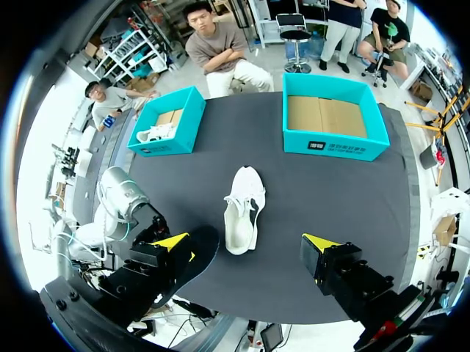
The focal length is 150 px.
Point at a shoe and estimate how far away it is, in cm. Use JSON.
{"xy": [245, 201], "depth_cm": 45.1}
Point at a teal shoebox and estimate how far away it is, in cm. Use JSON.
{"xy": [332, 116], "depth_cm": 53.5}
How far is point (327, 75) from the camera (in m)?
1.505
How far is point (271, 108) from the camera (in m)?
0.616
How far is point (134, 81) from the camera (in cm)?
229.3
